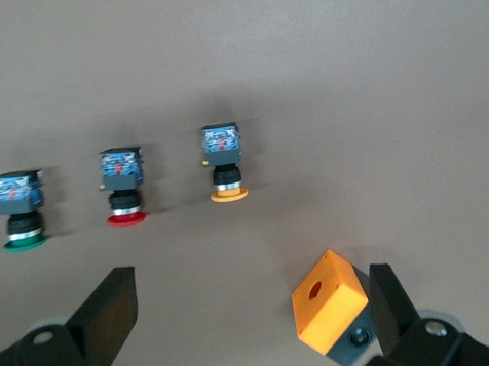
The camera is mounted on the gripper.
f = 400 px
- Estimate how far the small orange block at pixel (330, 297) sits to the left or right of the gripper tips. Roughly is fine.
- Just about 6cm right.
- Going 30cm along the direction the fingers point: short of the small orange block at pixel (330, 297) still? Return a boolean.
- False
